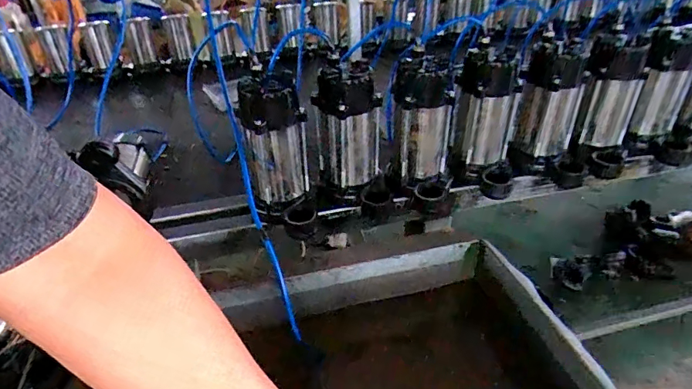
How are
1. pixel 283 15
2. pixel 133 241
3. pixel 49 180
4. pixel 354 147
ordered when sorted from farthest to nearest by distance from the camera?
pixel 283 15 > pixel 354 147 > pixel 133 241 > pixel 49 180

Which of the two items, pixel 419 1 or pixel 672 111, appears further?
pixel 419 1

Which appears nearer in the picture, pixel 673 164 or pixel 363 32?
pixel 673 164

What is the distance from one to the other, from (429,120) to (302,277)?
0.33 m

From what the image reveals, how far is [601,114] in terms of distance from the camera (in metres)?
0.87

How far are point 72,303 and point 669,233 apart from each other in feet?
7.17

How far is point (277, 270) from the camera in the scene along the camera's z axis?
2.134 feet

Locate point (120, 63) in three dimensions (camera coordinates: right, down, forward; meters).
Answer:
(-0.734, -0.427, 1.438)

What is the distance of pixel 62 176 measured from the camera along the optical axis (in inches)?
10.20

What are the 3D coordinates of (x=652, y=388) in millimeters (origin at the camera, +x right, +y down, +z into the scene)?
(886, 560, 1272)

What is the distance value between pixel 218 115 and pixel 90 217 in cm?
100.0

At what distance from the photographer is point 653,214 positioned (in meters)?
1.96

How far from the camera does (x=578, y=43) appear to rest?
82.0 centimetres

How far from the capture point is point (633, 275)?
1.79m

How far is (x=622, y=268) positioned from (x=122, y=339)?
1979 millimetres

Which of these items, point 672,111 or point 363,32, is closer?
point 672,111

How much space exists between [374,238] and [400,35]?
873mm

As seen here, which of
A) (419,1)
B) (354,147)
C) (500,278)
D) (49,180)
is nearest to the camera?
(49,180)

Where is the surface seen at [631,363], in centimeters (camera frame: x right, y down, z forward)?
(88.9, 52.6, 137.4)

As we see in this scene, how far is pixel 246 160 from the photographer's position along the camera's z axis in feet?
2.34

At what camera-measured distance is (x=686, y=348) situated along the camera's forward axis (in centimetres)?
149.0

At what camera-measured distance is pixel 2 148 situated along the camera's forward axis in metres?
0.23

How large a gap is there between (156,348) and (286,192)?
0.49 metres
